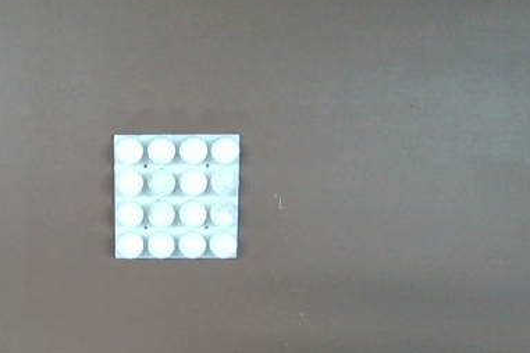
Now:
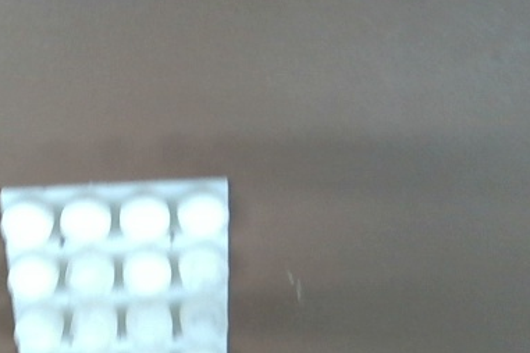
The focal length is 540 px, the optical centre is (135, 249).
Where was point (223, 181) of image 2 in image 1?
[237, 135]
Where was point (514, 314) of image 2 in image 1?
[409, 225]
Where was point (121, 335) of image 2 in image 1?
[176, 222]
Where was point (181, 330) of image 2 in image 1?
[210, 219]
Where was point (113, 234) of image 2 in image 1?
[175, 160]
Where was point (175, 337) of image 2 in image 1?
[207, 223]
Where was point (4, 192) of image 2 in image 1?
[116, 136]
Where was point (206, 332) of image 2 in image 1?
[225, 220]
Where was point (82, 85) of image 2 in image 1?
[163, 80]
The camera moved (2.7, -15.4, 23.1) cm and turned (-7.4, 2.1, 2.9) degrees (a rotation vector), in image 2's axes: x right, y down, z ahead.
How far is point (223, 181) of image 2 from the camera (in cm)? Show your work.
In image 1: (237, 135)
Lens distortion: small
With the camera's turn undone = (237, 135) rotated by (7.4, -2.1, -2.9) degrees = (212, 56)
Parallax in y = 56 − 181 = -125 px
Pixels from centre = 56 − 249 = -193 px
Depth = (focal length × move down − pixels from centre × move ahead) ÷ parallax = (540 × (-15.4) − (-193) × 23.1) ÷ (-125) = (-8316 − (-4458.3)) ÷ (-125) = -3857.7 ÷ (-125) = 30.9 cm
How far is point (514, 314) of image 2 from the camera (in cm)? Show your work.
In image 1: (409, 225)
Lens distortion: small
With the camera's turn undone = (409, 225) rotated by (7.4, -2.1, -2.9) degrees = (385, 142)
Parallax in y = 142 − 314 = -172 px
Pixels from centre = 142 − 249 = -107 px
Depth = (focal length × move down − pixels from centre × move ahead) ÷ parallax = (540 × (-15.4) − (-107) × 23.1) ÷ (-172) = (-8316 − (-2471.7)) ÷ (-172) = -5844.3 ÷ (-172) = 34.0 cm
